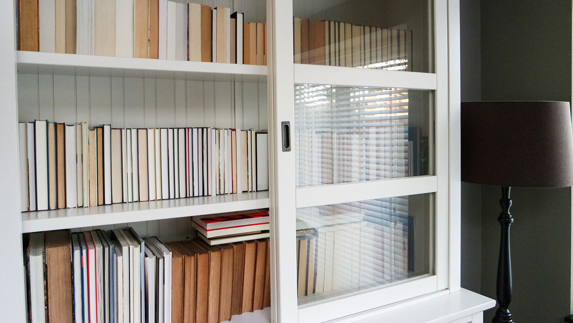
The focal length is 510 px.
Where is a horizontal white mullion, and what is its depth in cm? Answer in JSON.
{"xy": [363, 77], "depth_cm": 148.8}
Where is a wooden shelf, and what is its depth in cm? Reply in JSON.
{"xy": [135, 67], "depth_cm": 125.4}
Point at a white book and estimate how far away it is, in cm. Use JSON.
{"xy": [41, 163], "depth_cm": 124.9}
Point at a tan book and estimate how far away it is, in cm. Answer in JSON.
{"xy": [52, 168], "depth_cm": 126.8}
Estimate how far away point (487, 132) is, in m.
1.62
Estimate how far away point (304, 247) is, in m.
1.43
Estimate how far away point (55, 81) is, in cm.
144.5
